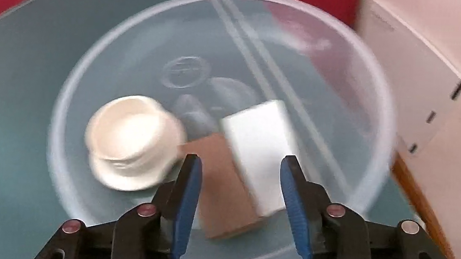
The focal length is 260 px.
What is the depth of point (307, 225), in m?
0.071
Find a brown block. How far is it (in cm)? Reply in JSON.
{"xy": [228, 211], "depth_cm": 11.8}
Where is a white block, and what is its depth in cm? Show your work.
Location: (260, 136)
Edges: (239, 169), (296, 148)
Span in pixels = sqrt((296 - 239)^2 + (169 - 148)^2) = 61 px
Real span: about 3.2 cm
Depth = focal length * real span / span in pixels = 260 * 3.2 / 61 = 13.6 cm
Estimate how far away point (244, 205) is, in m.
0.120
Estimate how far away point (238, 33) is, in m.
0.237
